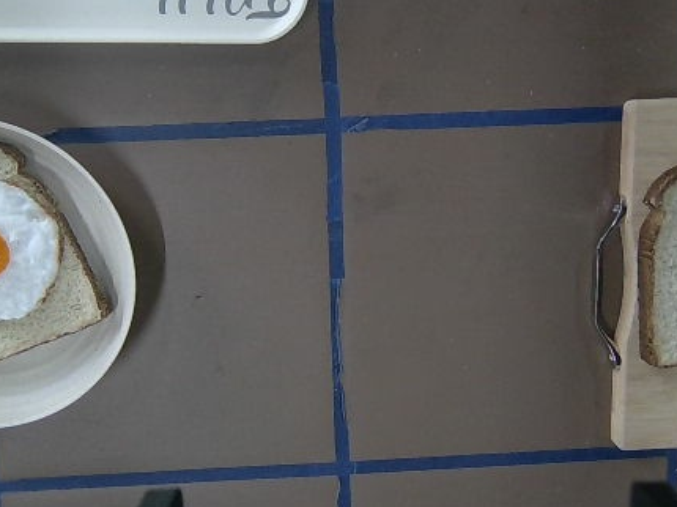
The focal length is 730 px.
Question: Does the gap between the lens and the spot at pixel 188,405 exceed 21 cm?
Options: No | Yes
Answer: Yes

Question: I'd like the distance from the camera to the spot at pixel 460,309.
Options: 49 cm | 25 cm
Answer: 49 cm

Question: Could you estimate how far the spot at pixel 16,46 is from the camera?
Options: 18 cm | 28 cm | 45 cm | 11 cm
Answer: 45 cm

